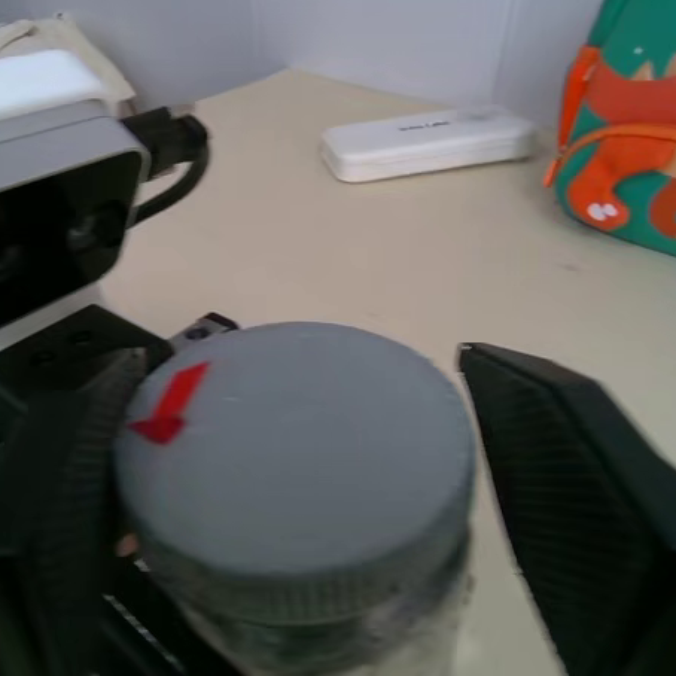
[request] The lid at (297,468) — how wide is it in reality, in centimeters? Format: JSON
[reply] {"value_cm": 4.7}
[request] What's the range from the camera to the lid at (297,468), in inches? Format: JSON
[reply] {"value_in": 3.0}
